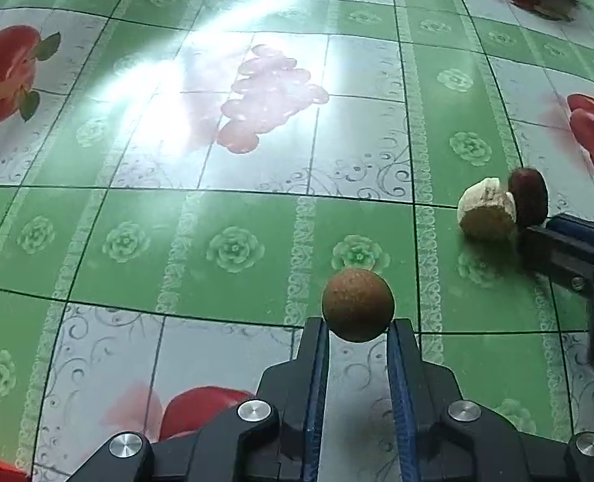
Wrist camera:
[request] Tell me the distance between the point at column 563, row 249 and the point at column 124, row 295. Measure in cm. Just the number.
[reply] 17.2
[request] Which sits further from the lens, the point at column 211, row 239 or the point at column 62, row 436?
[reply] point at column 211, row 239
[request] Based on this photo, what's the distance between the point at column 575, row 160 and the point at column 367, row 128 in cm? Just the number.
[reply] 12.3
